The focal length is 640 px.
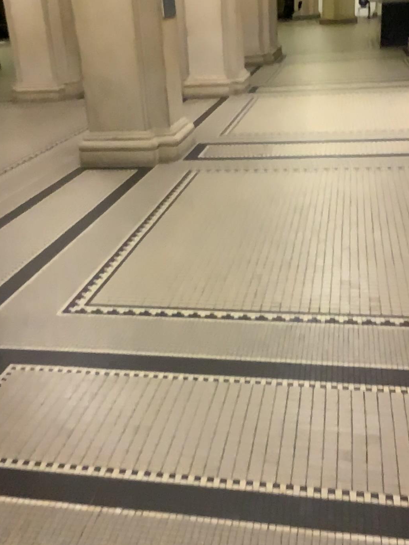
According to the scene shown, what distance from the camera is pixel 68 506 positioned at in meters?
1.83

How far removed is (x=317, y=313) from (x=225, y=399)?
753 mm

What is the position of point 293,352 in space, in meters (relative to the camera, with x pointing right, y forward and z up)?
(0.36, 2.54, -0.32)

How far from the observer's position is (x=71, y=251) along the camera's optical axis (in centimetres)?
372

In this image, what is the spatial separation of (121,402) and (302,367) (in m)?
0.70

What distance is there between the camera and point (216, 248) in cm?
361

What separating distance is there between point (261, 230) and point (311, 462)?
6.82ft

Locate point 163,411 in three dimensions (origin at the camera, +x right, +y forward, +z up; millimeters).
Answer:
(-145, 2229, -488)

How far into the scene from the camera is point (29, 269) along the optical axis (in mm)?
3512

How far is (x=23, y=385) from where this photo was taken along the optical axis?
2.44 meters

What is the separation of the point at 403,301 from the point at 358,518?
137cm

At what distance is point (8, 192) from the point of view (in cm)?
496

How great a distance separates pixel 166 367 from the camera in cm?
250

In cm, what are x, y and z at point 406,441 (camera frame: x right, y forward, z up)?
(63, 199, -53)

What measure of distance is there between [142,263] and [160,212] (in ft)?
2.80

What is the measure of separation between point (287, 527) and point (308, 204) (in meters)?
2.84

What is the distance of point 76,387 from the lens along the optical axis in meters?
2.41

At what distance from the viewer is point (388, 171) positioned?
4826 mm
